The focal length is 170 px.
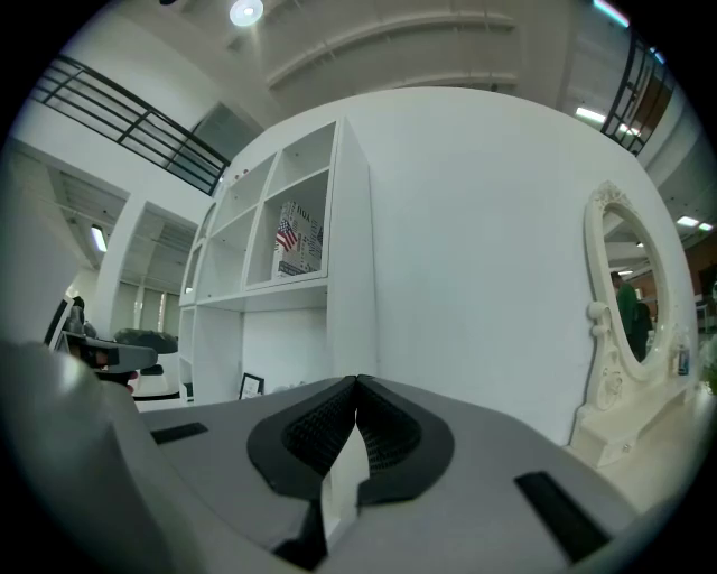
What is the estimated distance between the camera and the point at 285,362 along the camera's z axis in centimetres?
60.6

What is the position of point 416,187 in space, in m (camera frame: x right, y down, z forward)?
(0.210, -0.376, 0.553)

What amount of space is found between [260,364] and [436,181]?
3.426 feet

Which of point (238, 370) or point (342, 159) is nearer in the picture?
point (342, 159)

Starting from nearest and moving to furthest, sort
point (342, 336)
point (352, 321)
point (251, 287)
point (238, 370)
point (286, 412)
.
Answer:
point (286, 412), point (342, 336), point (352, 321), point (251, 287), point (238, 370)

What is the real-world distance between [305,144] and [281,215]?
38.7cm

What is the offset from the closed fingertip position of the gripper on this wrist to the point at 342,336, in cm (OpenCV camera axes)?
(-2.4, 3.3, 19.1)

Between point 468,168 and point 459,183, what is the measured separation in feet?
0.299

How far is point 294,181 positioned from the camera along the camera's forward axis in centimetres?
61.6

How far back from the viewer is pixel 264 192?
19.29 inches

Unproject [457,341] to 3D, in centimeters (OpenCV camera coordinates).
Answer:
(26.4, 14.0, 40.6)

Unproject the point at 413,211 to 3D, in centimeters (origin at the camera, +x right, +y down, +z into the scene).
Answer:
(18.8, -26.8, 53.6)

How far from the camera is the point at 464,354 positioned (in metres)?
0.391

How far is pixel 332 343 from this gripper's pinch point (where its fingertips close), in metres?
0.172

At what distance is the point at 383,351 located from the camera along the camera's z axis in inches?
18.79

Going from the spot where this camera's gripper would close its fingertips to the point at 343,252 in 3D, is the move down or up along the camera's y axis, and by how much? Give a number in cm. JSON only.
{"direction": "up", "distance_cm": 12.9}

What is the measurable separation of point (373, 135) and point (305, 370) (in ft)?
3.844

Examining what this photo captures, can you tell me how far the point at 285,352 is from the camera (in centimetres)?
61.6

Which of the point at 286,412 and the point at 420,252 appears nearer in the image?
the point at 286,412

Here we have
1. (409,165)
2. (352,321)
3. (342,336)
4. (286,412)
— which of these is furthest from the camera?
(409,165)

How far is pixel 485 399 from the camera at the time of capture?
0.339m

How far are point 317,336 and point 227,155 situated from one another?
3423mm

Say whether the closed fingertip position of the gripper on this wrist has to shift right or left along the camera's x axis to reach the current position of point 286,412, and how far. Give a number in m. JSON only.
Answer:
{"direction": "left", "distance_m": 0.025}

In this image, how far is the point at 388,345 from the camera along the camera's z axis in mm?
476

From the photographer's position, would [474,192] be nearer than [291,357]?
Yes

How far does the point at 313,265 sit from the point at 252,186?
661mm

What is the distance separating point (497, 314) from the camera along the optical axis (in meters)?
0.377
